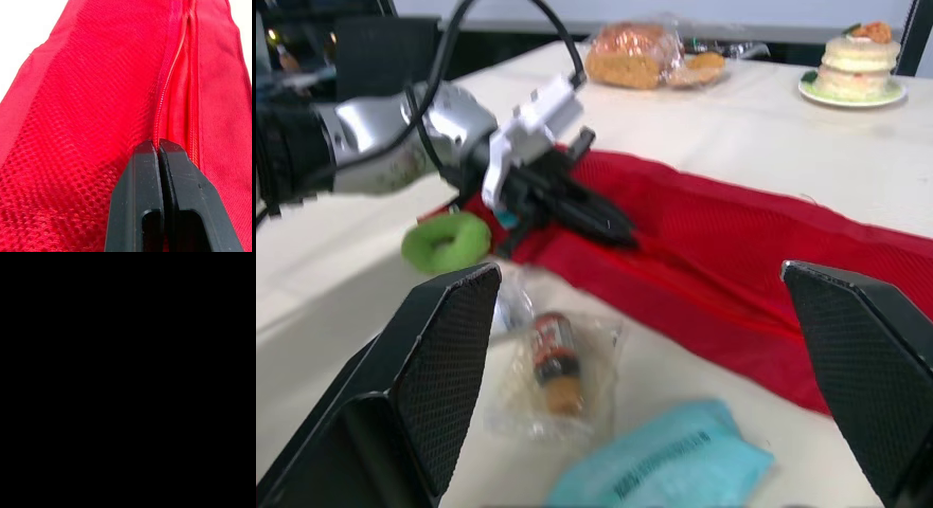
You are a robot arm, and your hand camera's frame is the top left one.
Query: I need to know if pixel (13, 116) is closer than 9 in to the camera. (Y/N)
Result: Y
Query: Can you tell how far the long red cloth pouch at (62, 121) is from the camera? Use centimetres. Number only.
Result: 12.3
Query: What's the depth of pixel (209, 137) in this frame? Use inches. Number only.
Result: 4.3
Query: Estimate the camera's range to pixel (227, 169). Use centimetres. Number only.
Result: 10.3
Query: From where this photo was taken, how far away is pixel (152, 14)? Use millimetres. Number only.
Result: 159
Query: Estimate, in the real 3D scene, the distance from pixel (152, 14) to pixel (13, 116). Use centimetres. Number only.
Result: 12.5
